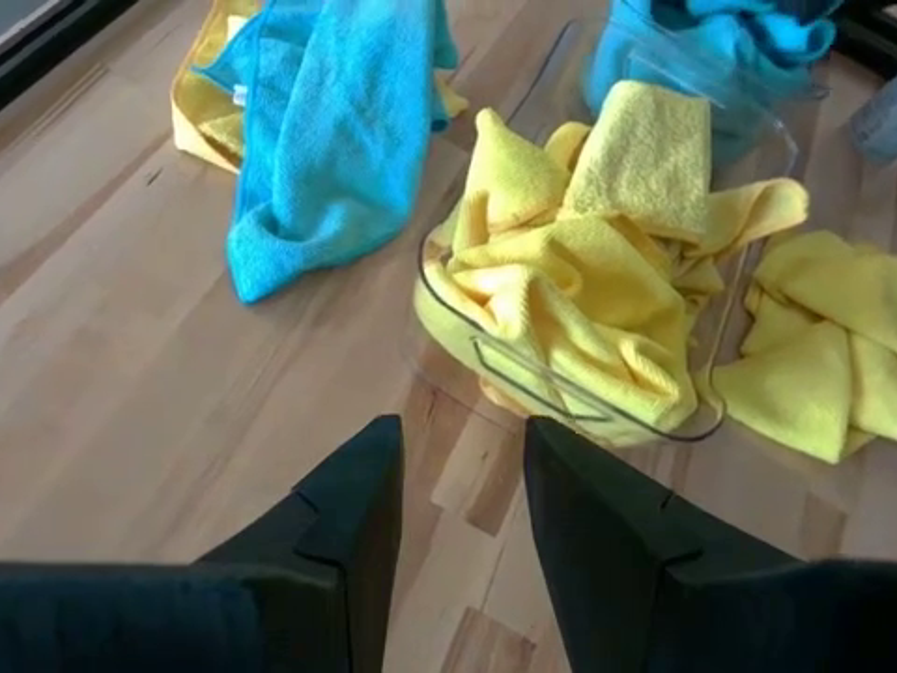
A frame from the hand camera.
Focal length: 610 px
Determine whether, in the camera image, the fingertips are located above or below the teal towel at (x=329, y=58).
Below
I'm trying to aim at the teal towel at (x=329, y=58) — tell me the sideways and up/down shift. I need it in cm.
Left by 6.9 centimetres, then up by 9.6 centimetres
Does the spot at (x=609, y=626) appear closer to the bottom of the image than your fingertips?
Yes
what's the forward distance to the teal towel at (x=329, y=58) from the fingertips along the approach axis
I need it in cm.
35.1 centimetres
